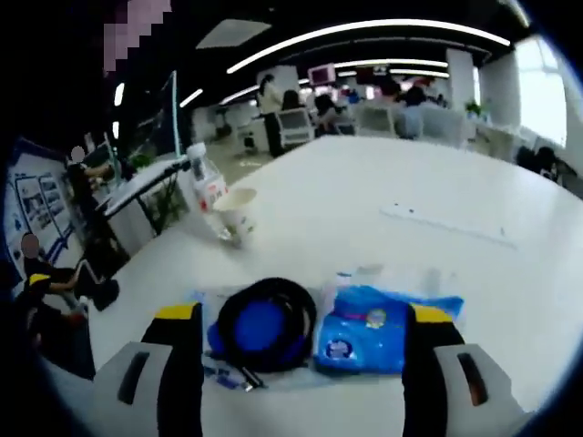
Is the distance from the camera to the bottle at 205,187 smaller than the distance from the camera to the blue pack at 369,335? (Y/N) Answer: N.
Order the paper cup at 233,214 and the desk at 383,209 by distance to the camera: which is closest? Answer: The paper cup.
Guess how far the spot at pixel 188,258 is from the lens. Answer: Around 0.316 m.
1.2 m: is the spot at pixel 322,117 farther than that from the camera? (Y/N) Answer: Y.
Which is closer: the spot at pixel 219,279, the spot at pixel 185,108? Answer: The spot at pixel 219,279.
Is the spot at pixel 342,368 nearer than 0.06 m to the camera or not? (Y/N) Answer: N.
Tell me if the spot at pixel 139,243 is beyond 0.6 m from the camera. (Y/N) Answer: Y.
